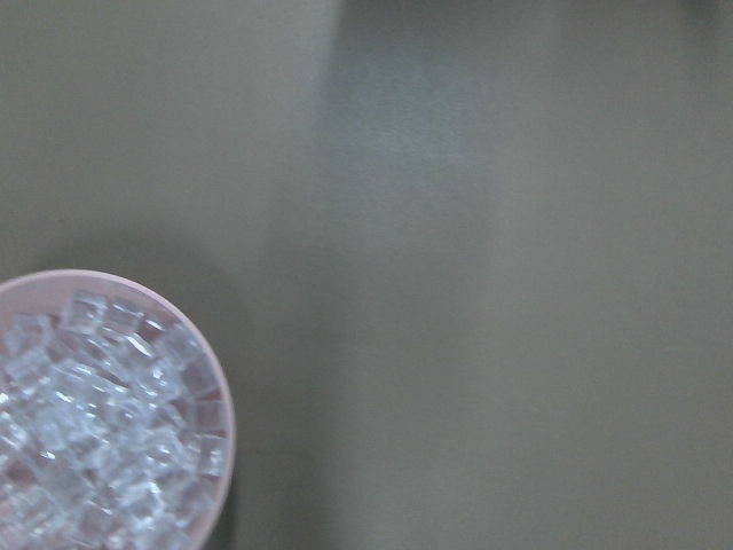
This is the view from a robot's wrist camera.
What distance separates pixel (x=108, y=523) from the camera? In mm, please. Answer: 329 millimetres.
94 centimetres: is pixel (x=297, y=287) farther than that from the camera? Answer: No.
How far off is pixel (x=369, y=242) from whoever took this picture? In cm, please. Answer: 43.0 centimetres.
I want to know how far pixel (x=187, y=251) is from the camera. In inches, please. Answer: 16.7 inches.
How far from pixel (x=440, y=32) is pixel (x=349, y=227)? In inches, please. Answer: 7.6 inches.
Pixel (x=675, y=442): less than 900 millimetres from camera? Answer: Yes.
